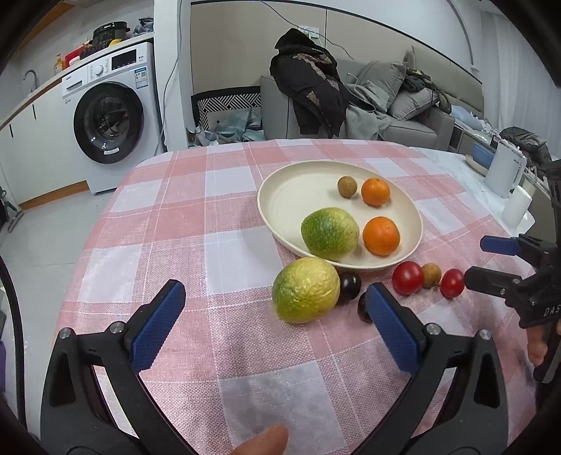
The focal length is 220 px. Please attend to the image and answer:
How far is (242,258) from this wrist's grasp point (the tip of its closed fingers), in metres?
0.078

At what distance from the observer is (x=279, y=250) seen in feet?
0.696

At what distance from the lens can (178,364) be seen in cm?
12.0

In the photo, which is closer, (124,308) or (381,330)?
(381,330)

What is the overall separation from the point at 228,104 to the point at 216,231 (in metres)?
1.521

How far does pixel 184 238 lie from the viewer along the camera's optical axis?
219 mm

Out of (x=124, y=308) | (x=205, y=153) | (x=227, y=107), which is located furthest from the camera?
(x=227, y=107)

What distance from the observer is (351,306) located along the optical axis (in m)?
0.163

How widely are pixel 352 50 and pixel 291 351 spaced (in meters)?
1.972

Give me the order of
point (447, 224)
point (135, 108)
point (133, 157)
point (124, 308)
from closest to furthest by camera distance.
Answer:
point (124, 308)
point (447, 224)
point (135, 108)
point (133, 157)

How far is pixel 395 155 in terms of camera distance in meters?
0.422

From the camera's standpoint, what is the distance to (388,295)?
0.297ft

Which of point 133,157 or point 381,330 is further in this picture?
point 133,157

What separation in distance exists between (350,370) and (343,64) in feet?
6.082

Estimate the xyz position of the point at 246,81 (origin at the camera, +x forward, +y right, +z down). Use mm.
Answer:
(1374, -209, -1038)

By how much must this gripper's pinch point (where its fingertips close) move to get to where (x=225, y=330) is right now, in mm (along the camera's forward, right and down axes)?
(16, -37, 51)

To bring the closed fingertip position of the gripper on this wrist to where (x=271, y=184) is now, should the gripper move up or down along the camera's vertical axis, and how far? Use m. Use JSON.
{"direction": "up", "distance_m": 0.077}

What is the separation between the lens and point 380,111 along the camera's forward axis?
105.3cm

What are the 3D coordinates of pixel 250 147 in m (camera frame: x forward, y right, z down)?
(0.407, -0.046, -0.141)

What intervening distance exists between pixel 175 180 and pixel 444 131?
174.1 centimetres

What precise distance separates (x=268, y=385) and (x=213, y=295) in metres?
0.088

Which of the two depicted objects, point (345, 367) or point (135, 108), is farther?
point (135, 108)

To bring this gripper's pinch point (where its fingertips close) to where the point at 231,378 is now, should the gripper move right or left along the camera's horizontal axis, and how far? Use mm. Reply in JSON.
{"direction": "left", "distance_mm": 29}

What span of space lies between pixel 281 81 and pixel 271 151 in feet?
2.213

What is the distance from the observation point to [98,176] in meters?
0.984

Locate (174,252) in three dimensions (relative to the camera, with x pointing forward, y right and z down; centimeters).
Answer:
(20.4, -10.3, 3.4)

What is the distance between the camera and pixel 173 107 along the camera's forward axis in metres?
0.940
